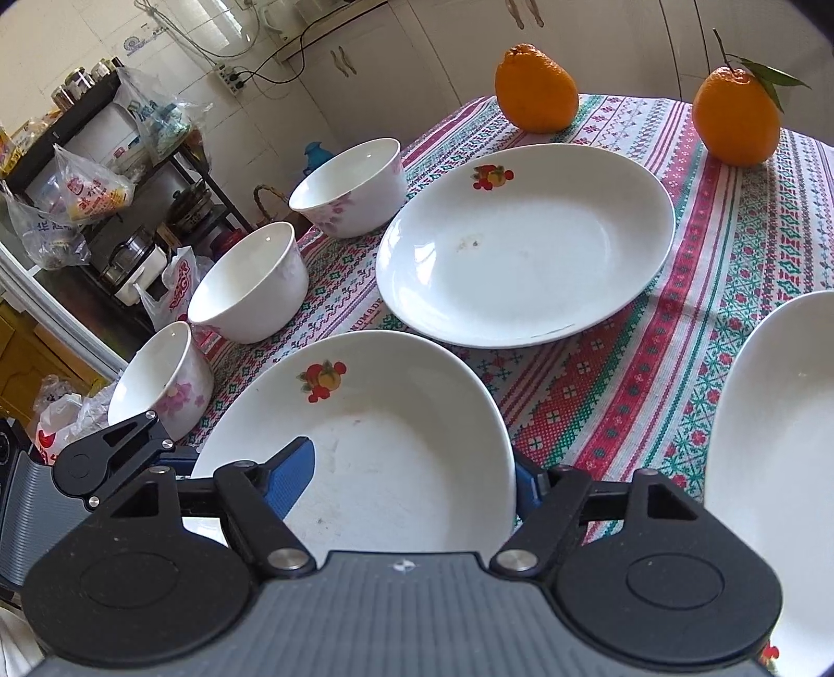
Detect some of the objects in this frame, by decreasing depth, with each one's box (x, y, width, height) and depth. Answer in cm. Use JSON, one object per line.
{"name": "blue plastic object", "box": [303, 141, 32, 36], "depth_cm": 150.1}
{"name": "white cabinet", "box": [300, 5, 150, 141], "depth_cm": 123.5}
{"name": "wicker basket", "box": [253, 184, 59, 56], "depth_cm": 106.7}
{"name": "clear plastic bag", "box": [134, 246, 79, 99], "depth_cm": 106.4}
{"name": "metal cooking pot", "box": [103, 229, 51, 61], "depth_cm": 104.9}
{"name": "clear plastic bag", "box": [114, 68, 99, 98], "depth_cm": 88.3}
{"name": "white bowl", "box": [108, 321, 106, 119], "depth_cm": 30.3}
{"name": "orange fruit", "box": [495, 44, 84, 90], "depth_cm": 27.6}
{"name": "white bowl", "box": [289, 139, 118, 99], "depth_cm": 27.3}
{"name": "white bowl", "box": [188, 222, 121, 122], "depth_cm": 24.7}
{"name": "white plate", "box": [376, 144, 299, 204], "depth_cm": 23.4}
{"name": "white plate", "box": [193, 331, 322, 233], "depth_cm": 16.3}

